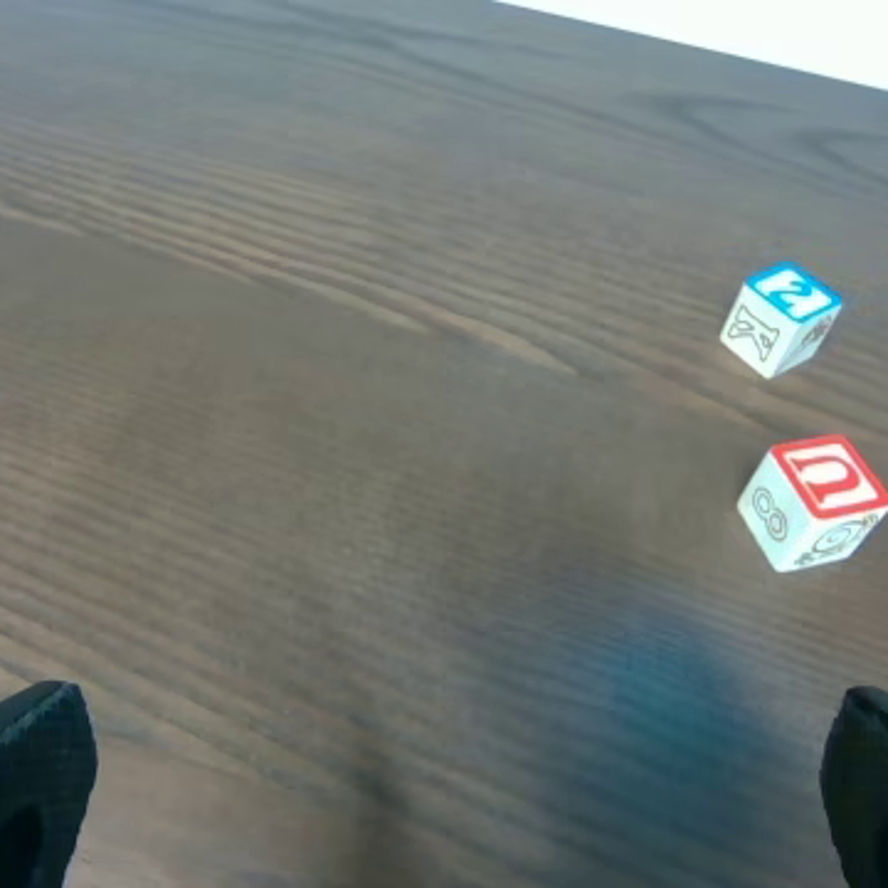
When the gripper slides sideways to push the block near (817, 501), which side of the gripper leads, right or left, from the camera's view? Format: JSON
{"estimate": "right"}
Panning which way, right or left, would be sensible if you want the cube near (788, 307) centred in the shot? Format: JSON
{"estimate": "right"}
If you kept only the pixel columns with index above width / 2, would the cube near (788, 307) still be visible? Format: JSON
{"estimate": "yes"}
Would nudging the camera rightward bring the block near (817, 501) closer to the middle of the view? Format: JSON
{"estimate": "yes"}
